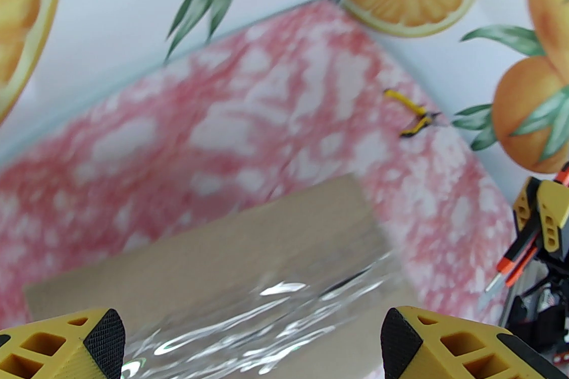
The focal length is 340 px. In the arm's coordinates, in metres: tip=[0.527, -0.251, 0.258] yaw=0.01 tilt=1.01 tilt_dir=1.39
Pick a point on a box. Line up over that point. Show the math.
Box: at (273, 297)
Spot straight below the gripper: (188, 325)
Offset right in the image ≈ 0.048 m
Offset up in the image ≈ 0.017 m
Image right, in the arm's axes = (cos(yaw), sin(yaw)) = (cos(0.01), sin(0.01)) = (1.000, 0.010)
Image up, in the arm's axes = (-sin(yaw), cos(yaw)) = (-0.010, 1.000)
Move = offset right · image right + offset up · image up = 0.048 · (1.000, 0.010) + 0.017 · (-0.010, 1.000) = (0.048, 0.017) m
New position = tip + move = (0.527, -0.251) + (0.048, 0.017) = (0.575, -0.234) m
Length of the move = √(0.048² + 0.017²) = 0.051 m
Lined up before moving (within 0.02 m)? 0.051 ≥ 0.02, so no
